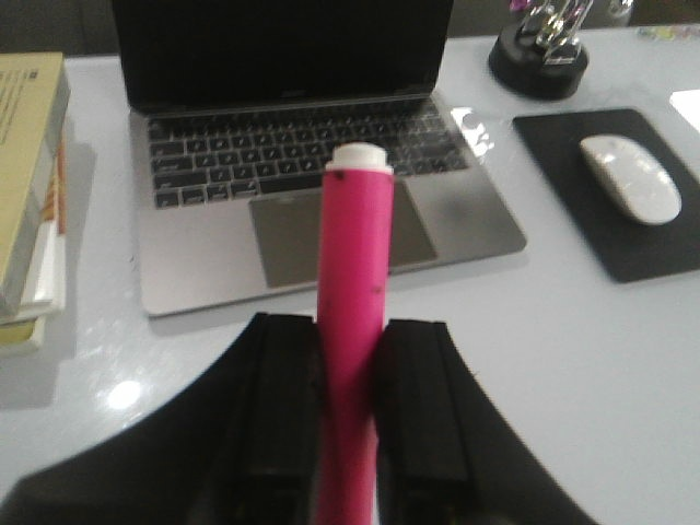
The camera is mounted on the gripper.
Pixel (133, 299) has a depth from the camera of 37.6 centimeters.
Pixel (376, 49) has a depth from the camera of 51.7 centimeters.
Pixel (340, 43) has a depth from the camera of 50.1 centimeters.
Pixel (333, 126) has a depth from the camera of 50.7 centimeters.
